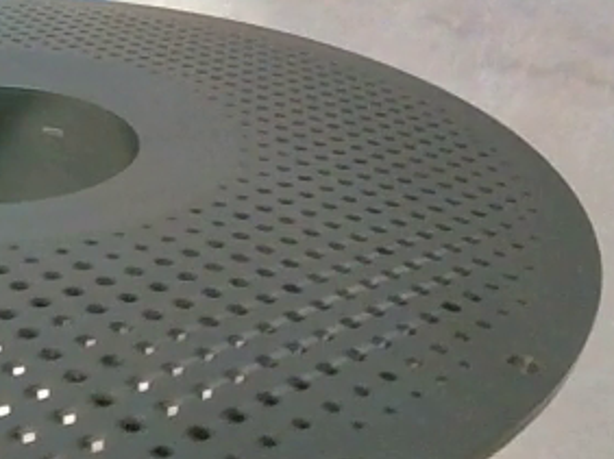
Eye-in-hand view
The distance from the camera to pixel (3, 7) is 0.175 m.
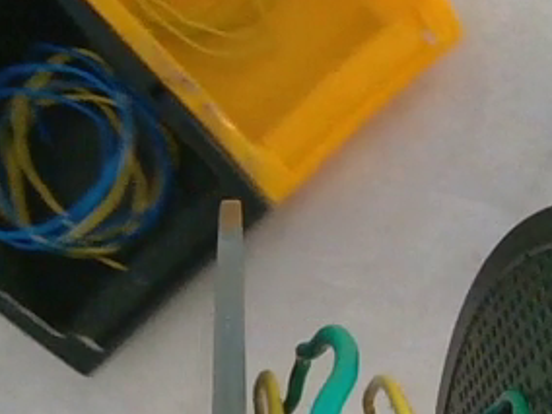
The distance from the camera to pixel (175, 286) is 0.359 m.
